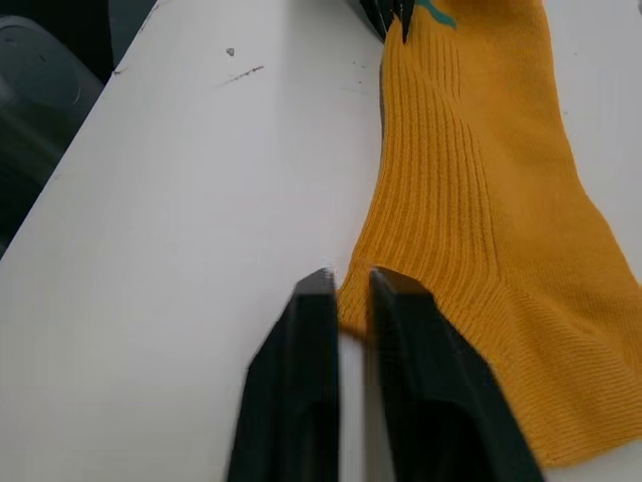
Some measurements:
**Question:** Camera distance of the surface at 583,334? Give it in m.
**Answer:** Approx. 0.103 m.

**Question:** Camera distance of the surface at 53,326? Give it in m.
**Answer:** Approx. 0.092 m.

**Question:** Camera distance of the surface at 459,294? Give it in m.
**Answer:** Approx. 0.103 m.

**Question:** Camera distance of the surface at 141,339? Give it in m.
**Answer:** Approx. 0.093 m.

